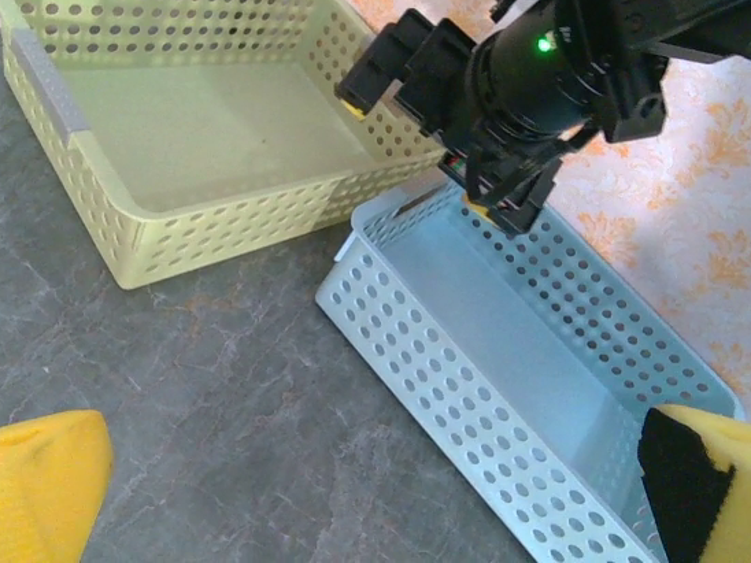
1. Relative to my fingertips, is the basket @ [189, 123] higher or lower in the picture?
Higher.
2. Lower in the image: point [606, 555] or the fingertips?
Point [606, 555].
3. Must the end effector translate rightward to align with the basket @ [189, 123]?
no
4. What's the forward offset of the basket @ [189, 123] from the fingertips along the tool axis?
35.5 centimetres forward.
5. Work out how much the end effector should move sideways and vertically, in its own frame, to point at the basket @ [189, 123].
14.7 centimetres left, 3.5 centimetres down.
